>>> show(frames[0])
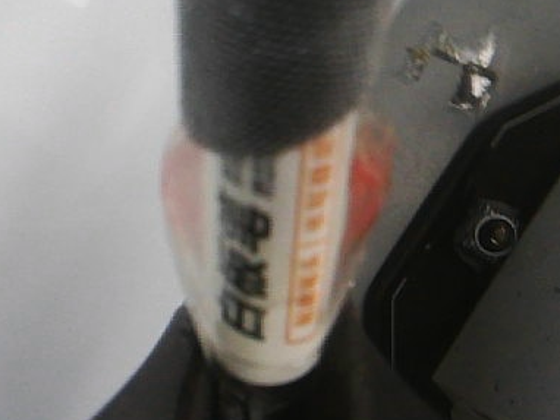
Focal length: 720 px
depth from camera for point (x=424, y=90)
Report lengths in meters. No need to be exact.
1.07 metres

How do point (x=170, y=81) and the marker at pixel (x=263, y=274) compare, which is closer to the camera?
the marker at pixel (x=263, y=274)

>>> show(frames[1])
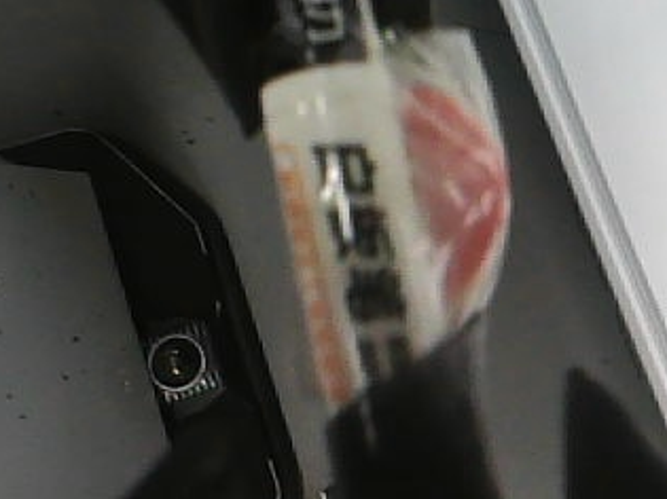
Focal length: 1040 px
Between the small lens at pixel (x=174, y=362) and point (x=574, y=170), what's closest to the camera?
point (x=574, y=170)

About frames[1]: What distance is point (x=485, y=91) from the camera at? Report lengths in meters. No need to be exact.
0.14 metres

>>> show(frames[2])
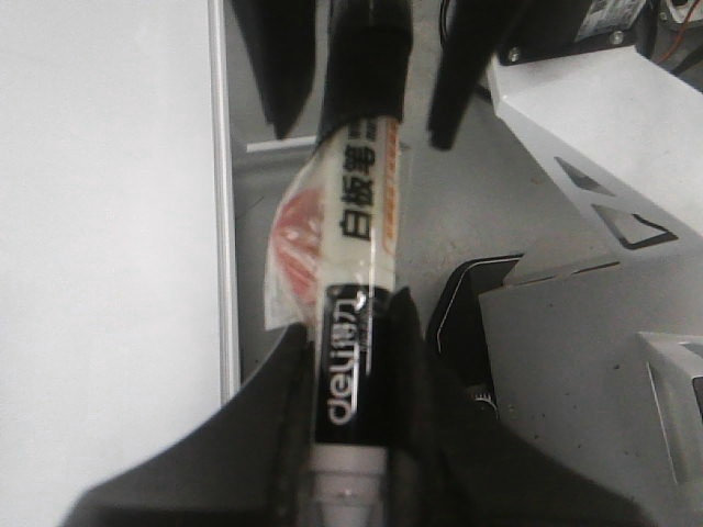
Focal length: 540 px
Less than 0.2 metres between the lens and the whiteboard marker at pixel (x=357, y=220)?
yes

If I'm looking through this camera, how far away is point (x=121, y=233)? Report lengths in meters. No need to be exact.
0.37 metres

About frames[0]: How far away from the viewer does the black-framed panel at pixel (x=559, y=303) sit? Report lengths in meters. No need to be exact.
0.74 metres

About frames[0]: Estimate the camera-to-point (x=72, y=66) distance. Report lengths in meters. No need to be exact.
0.26 metres

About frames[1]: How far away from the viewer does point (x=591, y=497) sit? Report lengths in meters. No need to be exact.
0.10 metres

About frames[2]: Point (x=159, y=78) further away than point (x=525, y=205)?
no

